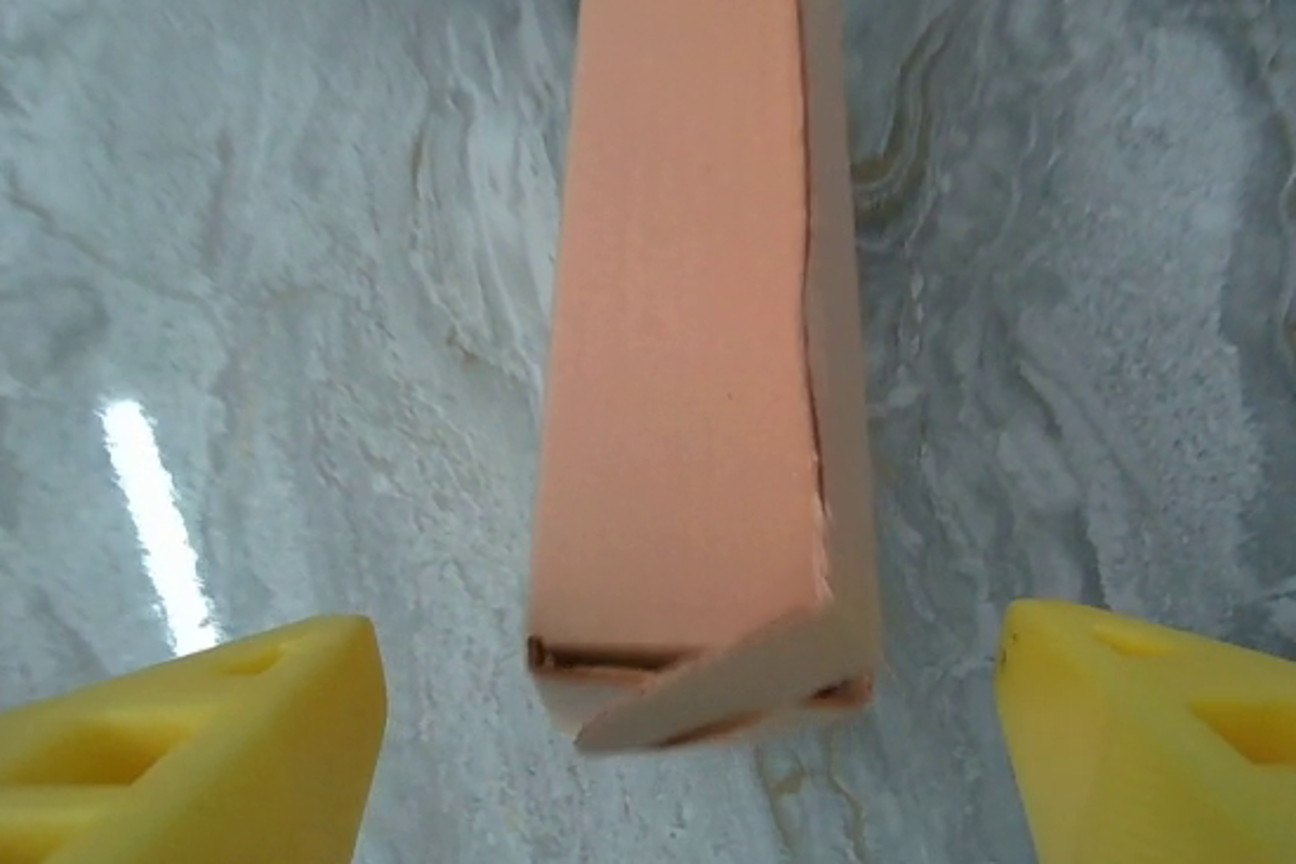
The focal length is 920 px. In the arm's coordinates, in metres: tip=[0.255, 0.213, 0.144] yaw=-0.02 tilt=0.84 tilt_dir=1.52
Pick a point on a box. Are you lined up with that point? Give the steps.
Box: pixel (705, 608)
Where the gripper would land if it went straight down: (685, 657)
Offset right in the image ≈ 0.002 m
Offset up in the image ≈ 0.005 m
Image right, in the arm's axes = (cos(yaw), sin(yaw)) = (cos(-0.02), sin(-0.02)) = (1.000, -0.020)
Image up, in the arm's axes = (-sin(yaw), cos(yaw)) = (0.020, 1.000)
Move = offset right × image right + offset up × image up = 0.002 × (1.000, -0.020) + 0.005 × (0.020, 1.000) = (0.002, 0.005) m
New position = tip + move = (0.255, 0.213) + (0.002, 0.005) = (0.257, 0.218) m
Distance to move = √(0.002² + 0.005²) = 0.005 m
Lined up (within 0.02 m)? 0.005 < 0.02, so yes
